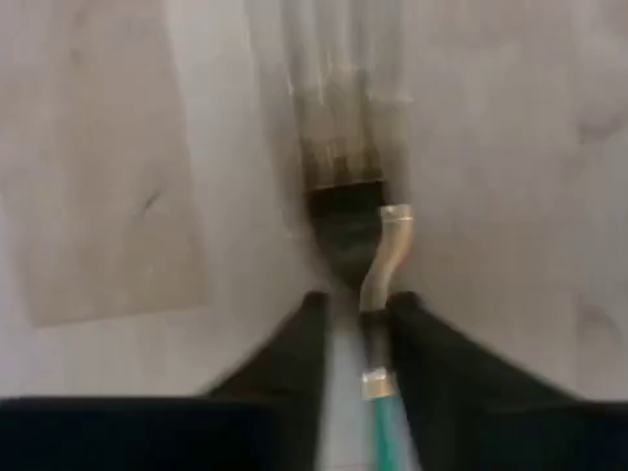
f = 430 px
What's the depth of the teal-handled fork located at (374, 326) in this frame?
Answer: 3.8 in
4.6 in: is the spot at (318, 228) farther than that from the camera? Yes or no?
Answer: No
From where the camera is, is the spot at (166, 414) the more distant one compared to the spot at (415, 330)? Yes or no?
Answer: No
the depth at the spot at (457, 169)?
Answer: 3.6 in
